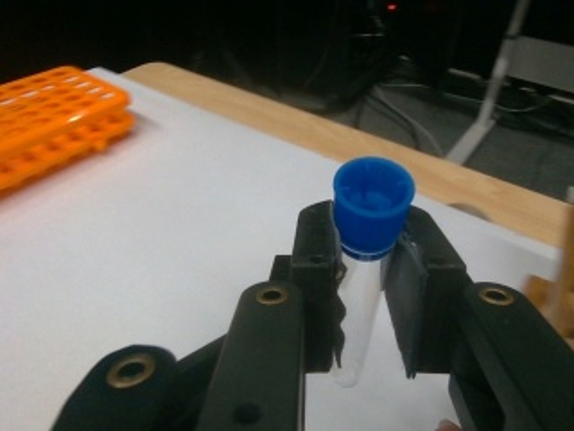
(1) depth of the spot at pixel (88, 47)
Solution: about 1237 mm
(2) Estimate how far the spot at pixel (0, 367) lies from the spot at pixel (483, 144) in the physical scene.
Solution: about 1641 mm
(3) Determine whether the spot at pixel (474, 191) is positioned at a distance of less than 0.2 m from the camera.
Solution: no
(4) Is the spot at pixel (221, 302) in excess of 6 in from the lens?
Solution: yes
